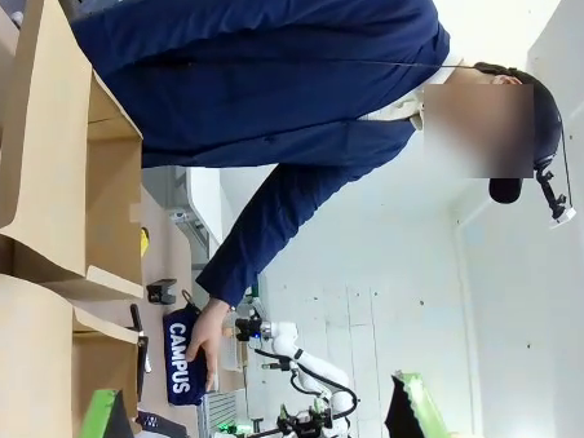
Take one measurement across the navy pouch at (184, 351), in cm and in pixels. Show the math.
Real size ~ 21.1 cm
Opposite edges: (182, 309), (188, 405)
Size in pixels = sqrt((188 - 182)**2 + (405 - 309)**2) = 96 px
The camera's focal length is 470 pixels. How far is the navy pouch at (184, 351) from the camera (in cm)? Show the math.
Depth = focal length * real size / size in pixels = 470 * 21.1 / 96 = 103.3 cm
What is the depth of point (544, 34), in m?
2.369
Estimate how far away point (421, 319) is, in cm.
391.2
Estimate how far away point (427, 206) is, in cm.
410.7
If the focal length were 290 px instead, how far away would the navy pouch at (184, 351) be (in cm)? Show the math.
Depth = focal length * real size / size in pixels = 290 * 21.1 / 96 = 63.7 cm
